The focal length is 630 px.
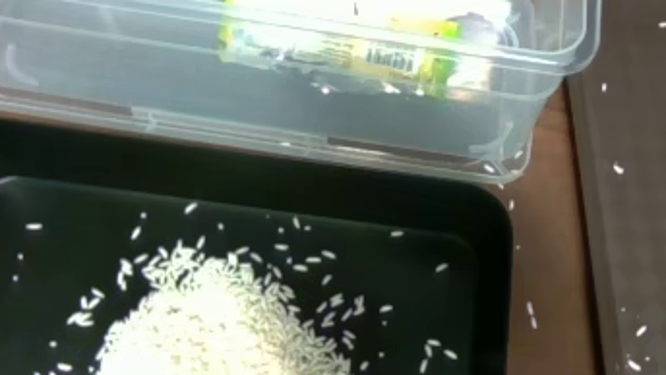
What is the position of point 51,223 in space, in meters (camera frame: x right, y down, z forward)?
(-0.136, 0.018, 0.337)

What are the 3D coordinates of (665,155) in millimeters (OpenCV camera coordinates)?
(195, -19, 344)

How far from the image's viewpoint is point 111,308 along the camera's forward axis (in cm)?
31.4

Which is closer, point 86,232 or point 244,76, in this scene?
point 244,76

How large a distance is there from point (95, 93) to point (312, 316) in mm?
166

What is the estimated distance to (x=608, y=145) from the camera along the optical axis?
34.8cm

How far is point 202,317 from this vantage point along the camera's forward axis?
0.309 m

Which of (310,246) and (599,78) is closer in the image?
(310,246)

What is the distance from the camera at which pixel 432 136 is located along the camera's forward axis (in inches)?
12.85

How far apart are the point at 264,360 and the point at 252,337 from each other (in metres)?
0.013

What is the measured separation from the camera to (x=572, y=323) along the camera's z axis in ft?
0.990

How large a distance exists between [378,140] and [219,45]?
0.096 metres

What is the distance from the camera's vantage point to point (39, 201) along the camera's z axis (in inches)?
13.52

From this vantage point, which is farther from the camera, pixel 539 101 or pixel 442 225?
pixel 442 225

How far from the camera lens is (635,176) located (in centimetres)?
33.8

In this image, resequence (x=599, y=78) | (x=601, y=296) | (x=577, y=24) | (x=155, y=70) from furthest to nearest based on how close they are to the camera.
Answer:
(x=599, y=78) > (x=155, y=70) > (x=601, y=296) > (x=577, y=24)

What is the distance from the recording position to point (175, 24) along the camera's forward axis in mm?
285

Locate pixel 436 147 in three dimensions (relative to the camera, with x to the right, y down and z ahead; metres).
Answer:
(0.056, -0.021, 0.337)

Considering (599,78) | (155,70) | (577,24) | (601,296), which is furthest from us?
(599,78)

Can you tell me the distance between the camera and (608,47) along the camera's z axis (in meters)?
0.381

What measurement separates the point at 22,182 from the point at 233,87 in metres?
0.119

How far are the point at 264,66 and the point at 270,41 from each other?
0.075 ft

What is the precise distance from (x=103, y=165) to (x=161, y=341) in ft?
0.306
